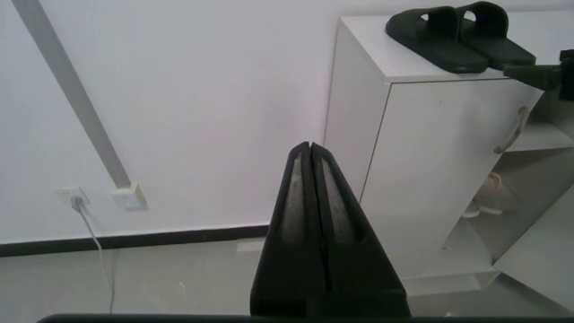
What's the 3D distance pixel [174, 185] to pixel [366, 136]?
Approximately 54.4 cm.
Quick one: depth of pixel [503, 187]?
Approximately 73.8 cm.
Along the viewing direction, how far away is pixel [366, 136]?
Approximately 44.2 cm.
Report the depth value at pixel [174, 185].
Approximately 77.8 cm.
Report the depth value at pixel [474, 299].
Approximately 85.7 cm.
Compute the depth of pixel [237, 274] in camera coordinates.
Approximately 88.3 cm.
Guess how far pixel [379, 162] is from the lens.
Approximately 43.9 cm.
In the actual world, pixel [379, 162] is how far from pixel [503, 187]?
Approximately 51.5 cm.
